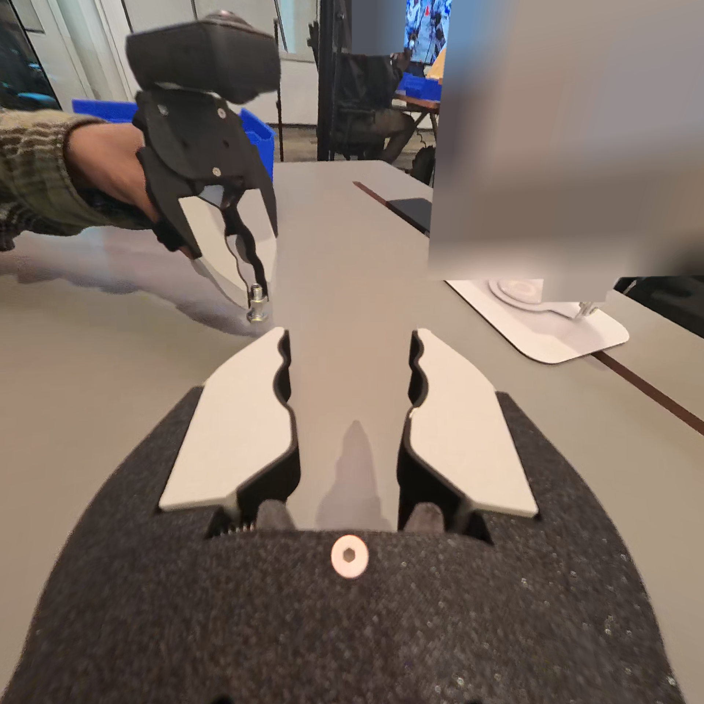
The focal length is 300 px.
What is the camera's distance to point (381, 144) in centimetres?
236.1

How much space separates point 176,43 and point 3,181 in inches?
8.38

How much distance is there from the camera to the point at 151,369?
25.6cm

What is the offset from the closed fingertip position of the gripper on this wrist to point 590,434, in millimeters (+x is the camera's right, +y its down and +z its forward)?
(205, 80, 110)

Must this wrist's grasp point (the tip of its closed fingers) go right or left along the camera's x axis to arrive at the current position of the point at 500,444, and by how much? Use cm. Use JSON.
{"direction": "right", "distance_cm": 3.7}

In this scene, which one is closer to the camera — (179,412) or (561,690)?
(561,690)

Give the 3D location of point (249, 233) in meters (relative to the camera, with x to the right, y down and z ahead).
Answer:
(-0.087, -0.100, 0.249)

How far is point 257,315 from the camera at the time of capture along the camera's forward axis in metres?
0.28

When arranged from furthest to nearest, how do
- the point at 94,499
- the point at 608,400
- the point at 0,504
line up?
1. the point at 608,400
2. the point at 0,504
3. the point at 94,499

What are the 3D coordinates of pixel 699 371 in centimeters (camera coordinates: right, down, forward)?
(38.4, 2.1, 32.6)

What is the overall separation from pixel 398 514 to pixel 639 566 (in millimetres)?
155

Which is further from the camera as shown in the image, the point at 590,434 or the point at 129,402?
the point at 590,434

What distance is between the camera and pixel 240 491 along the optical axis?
0.06 m

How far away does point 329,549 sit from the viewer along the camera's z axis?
0.164ft

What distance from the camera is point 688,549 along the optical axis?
19.7 cm

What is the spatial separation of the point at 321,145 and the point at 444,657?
1.51m

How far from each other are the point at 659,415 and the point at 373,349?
0.901 feet

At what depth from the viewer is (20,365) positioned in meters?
0.25

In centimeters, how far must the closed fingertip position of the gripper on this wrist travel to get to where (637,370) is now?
35.4

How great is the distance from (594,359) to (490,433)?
0.34 meters

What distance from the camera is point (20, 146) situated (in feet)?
0.74

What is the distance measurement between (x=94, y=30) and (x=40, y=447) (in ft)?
16.39

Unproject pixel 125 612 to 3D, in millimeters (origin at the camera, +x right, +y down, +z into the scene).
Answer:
(-33, 38, 43)

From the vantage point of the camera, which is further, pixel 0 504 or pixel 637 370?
pixel 637 370

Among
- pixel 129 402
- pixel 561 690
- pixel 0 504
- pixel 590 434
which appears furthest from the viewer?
pixel 590 434

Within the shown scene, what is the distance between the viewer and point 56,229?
0.29 meters

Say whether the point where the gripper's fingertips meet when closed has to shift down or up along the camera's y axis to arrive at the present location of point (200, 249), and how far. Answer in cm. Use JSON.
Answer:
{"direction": "up", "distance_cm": 6.8}
